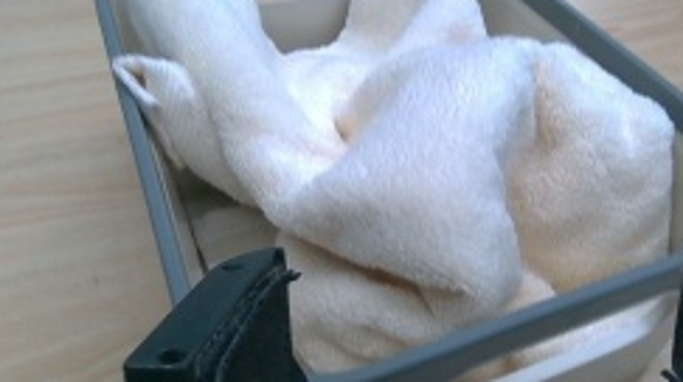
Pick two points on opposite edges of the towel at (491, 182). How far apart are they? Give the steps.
Real size ≈ 18.7 cm
Edge pixels: (171, 158), (670, 196)
Size in the image = √((670 − 171)² + (196 − 158)²) = 500 px
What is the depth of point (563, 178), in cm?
22.3
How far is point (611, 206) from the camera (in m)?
0.226
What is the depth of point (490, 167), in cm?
18.2
